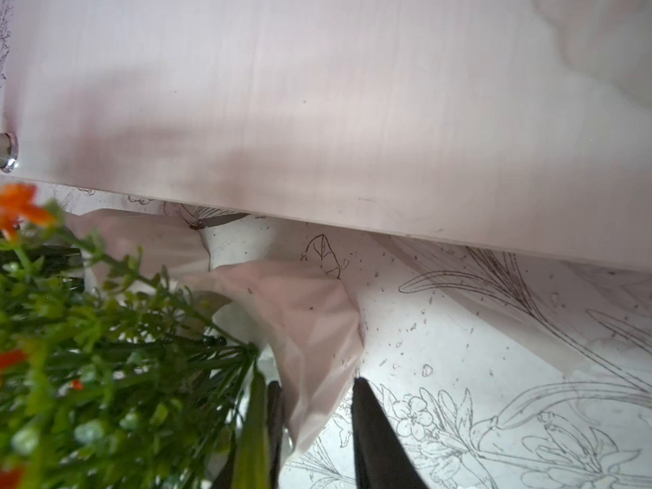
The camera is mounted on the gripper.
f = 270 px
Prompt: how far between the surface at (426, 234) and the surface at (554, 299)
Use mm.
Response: 88 millimeters

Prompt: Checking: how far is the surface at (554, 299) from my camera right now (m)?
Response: 0.135 meters

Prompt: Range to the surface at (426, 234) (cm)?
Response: 9.5 centimeters

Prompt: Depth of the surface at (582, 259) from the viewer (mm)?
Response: 80 millimeters

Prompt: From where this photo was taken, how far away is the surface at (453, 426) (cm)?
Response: 14.9 centimeters

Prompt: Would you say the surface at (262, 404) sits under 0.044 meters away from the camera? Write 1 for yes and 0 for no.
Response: 0

